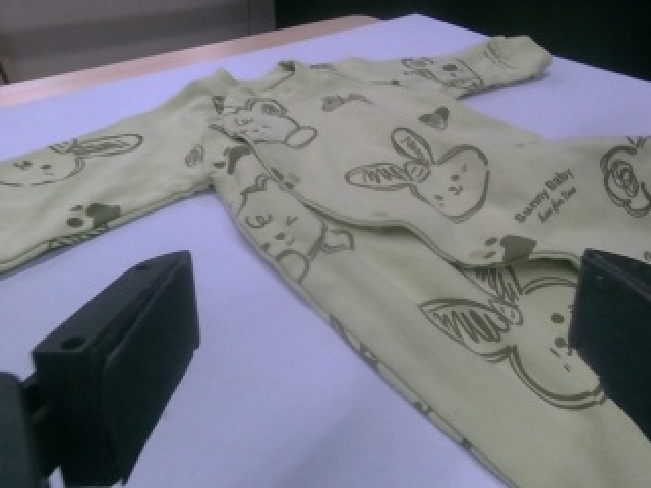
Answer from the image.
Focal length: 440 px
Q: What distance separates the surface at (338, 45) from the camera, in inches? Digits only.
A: 18.8
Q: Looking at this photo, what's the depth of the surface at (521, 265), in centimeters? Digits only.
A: 21.0
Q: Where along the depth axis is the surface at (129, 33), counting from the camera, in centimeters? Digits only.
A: 138.2
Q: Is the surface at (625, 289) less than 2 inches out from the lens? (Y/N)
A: N
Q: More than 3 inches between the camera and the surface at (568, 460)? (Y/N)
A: Y
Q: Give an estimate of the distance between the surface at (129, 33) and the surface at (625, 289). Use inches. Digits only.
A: 63.3
